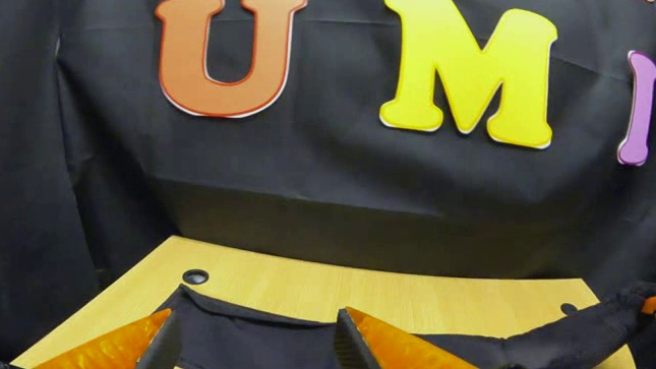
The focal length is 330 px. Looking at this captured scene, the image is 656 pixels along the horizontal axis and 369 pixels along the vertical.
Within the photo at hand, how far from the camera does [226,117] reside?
57.7 cm

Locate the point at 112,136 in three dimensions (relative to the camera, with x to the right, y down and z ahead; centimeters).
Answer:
(-46.7, -12.3, 59.3)

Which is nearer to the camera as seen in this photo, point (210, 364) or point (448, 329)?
point (210, 364)

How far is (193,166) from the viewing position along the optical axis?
0.61 meters

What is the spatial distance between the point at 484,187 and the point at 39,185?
3.073ft

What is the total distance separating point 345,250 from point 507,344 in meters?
0.40

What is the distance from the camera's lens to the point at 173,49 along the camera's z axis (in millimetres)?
548

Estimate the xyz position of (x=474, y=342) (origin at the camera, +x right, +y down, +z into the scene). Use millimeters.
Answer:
(267, 300, 462)

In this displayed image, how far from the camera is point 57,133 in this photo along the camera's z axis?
545mm

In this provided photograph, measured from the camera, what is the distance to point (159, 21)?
0.54 m

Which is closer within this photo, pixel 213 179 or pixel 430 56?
pixel 430 56

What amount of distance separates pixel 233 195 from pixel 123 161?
0.28m

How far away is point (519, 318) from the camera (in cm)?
53.1

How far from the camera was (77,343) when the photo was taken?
32.3 cm

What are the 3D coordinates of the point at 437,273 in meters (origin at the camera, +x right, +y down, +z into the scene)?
(0.254, 0.223, 0.681)

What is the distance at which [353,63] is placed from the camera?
530 millimetres

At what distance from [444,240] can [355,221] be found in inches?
7.61

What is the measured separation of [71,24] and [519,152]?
3.257 feet

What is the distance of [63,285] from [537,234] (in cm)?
113.1

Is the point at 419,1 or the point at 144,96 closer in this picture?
the point at 419,1

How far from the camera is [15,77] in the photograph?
1.373ft
